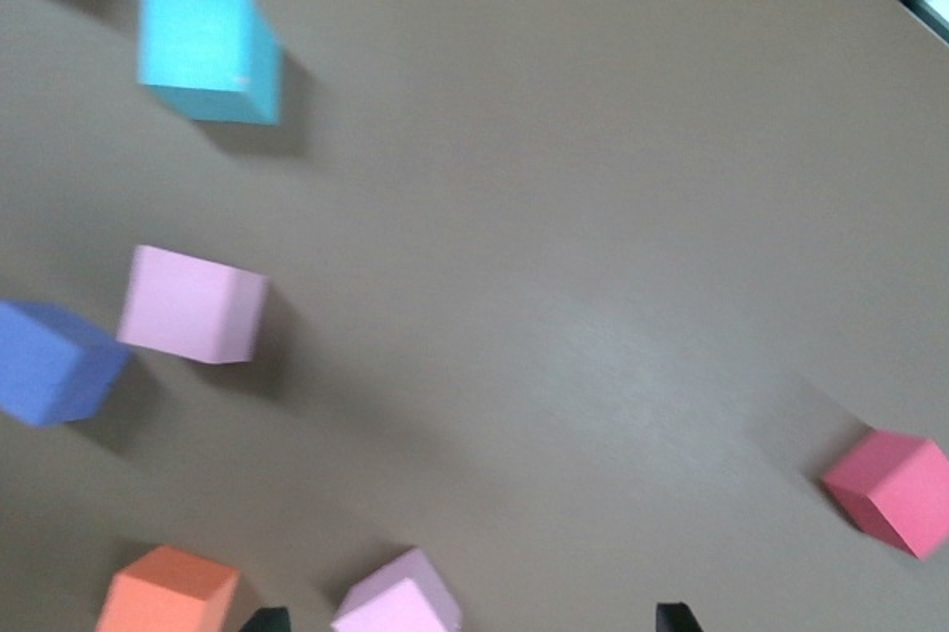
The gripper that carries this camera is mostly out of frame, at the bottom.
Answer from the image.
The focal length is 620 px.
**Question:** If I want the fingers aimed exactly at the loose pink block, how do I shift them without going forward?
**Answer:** 2.5 inches to the left / 4.6 inches down

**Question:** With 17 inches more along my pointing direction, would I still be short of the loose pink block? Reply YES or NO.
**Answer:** NO

